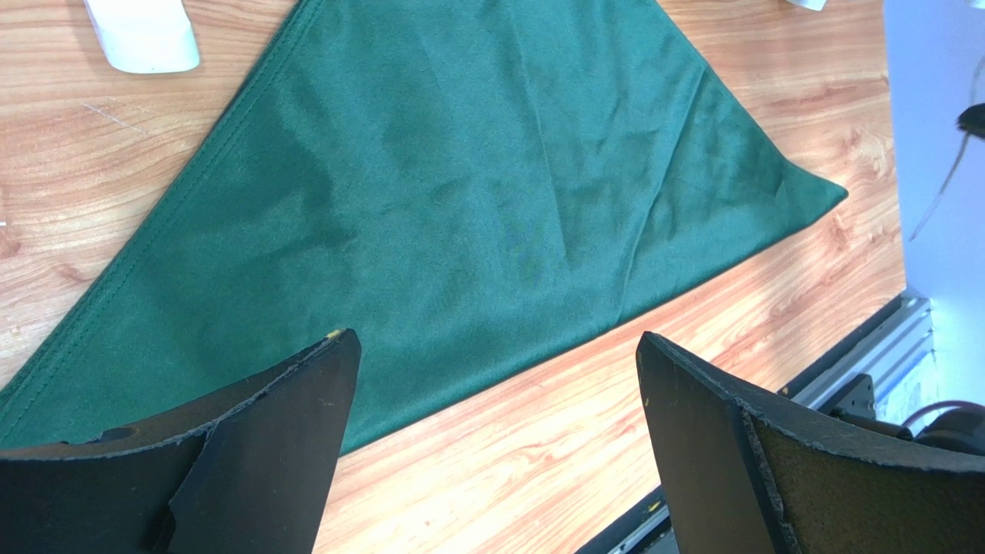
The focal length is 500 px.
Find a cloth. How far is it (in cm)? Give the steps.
Location: (483, 170)
Edge pixels: (20, 370), (695, 51)
Size in the image = sqrt((695 - 20)^2 + (370 - 51)^2) = 747 px
Actual size ≈ 43.3 cm
Distance = focal length * actual size / size in the image = 500 * 43.3 / 747 = 29.0 cm
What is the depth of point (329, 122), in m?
0.24
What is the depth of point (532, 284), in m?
0.31
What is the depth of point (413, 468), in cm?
27.1
